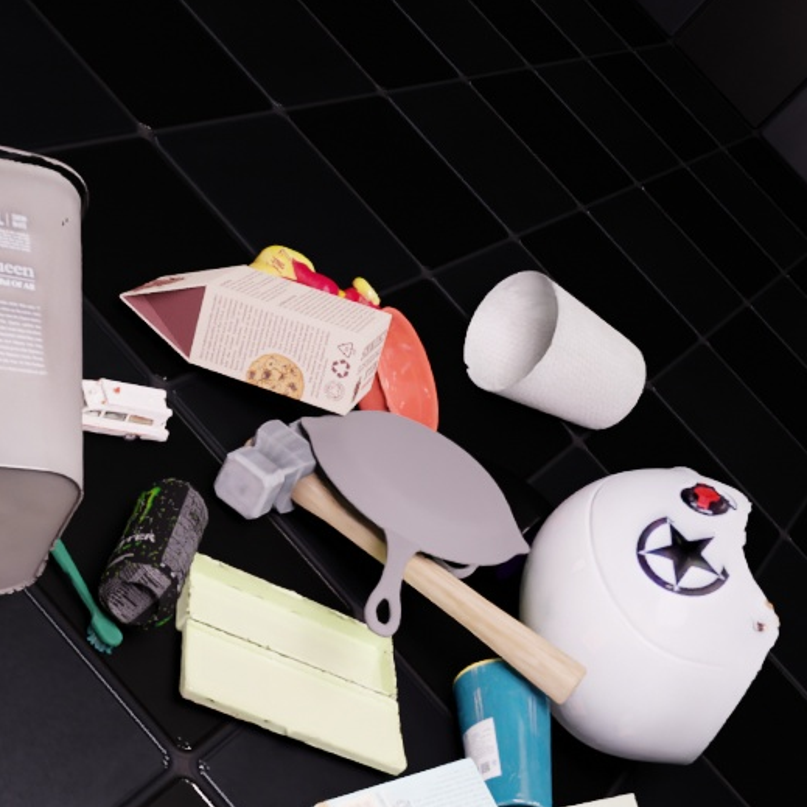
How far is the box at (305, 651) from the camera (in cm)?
104.3
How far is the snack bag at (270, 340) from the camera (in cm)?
120.4
